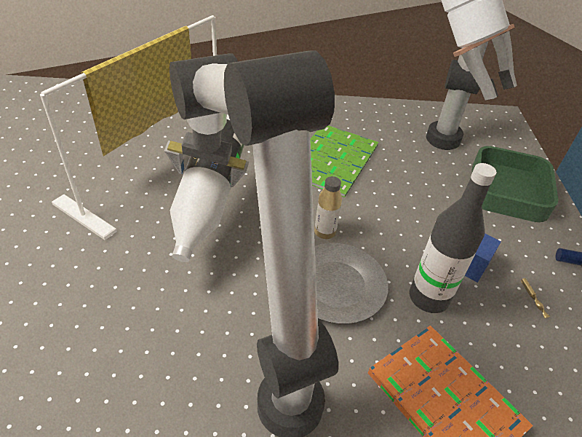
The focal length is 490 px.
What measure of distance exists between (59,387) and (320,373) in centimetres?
41.3

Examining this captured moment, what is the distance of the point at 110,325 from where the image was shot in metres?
0.819

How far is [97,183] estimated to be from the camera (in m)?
1.064

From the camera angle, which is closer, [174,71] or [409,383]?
[174,71]

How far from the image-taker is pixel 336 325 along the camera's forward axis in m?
0.845

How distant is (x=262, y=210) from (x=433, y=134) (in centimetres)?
83.6

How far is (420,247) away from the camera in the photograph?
0.988 metres

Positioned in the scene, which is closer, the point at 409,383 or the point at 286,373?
the point at 286,373

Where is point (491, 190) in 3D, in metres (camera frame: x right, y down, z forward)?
(0.463, -0.065, 1.126)

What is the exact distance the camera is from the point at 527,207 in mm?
1044

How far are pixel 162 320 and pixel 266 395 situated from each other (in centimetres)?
23.5

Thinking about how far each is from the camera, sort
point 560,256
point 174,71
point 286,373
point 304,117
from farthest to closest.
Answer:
point 560,256 > point 174,71 > point 286,373 > point 304,117

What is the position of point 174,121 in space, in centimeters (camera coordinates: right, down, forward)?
(-29.6, -24.6, 124.4)

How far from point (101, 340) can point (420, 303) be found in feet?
1.804

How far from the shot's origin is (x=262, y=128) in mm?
435

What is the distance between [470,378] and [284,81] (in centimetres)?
58.4

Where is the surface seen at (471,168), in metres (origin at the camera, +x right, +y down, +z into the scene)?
(0.437, -0.121, 1.184)

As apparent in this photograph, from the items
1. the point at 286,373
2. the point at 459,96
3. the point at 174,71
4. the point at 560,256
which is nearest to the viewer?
the point at 286,373

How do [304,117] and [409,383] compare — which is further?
[409,383]

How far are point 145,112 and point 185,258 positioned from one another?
36.9 cm

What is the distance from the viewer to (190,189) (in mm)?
829

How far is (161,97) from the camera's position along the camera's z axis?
1.029 meters

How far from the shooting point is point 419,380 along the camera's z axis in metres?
0.764
